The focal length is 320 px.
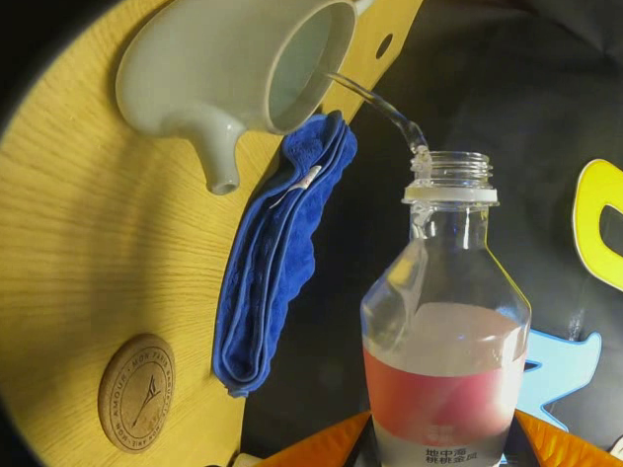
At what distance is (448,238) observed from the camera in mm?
85

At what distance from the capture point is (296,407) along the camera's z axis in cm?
42.2

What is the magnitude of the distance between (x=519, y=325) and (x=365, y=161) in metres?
0.46

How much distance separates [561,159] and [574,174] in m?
0.04

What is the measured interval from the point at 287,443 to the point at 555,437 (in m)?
0.48

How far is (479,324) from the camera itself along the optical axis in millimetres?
71

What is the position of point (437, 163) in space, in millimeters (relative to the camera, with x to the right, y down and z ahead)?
(36, -24, 87)

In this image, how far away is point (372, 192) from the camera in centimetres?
47.9

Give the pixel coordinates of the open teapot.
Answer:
[220, 61]

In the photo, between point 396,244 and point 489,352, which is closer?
point 489,352

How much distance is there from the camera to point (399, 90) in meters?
0.53

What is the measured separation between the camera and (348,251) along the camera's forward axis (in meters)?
0.46

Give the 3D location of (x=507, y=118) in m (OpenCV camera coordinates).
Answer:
(0.340, -0.266, 0.483)

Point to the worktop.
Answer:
[73,241]

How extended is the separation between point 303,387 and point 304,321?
115mm

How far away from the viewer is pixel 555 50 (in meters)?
0.41

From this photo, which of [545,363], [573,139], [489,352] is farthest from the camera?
[573,139]

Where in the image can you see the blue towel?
(280, 251)

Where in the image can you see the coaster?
(135, 392)

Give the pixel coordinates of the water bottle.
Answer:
(446, 348)

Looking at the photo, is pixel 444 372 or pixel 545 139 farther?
pixel 545 139

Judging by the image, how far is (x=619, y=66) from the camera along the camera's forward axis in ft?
1.18
